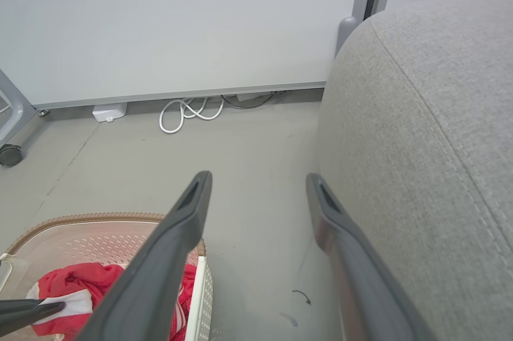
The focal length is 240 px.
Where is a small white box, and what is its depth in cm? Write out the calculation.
Location: (108, 112)
Endpoints: (93, 114), (125, 111)
Apparent size = √((125 - 93)² + (114 - 111)²) = 32 px
Physical size ≈ 9.8 cm
Distance = focal length · physical size / apparent size = 240 · 9.8 / 32 = 73.5 cm
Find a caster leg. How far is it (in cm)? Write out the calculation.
Location: (8, 154)
Endpoints: (0, 164), (19, 145)
Apparent size = √((19 - 0)² + (164 - 145)²) = 27 px
Physical size ≈ 7.0 cm
Distance = focal length · physical size / apparent size = 240 · 7.0 / 27 = 62.2 cm
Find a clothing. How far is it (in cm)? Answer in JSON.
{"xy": [78, 280], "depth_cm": 29.9}
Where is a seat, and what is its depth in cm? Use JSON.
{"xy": [461, 140], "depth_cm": 14.0}
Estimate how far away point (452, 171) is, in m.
0.135
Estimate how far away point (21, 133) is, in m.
0.752
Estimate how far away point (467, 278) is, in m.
0.110
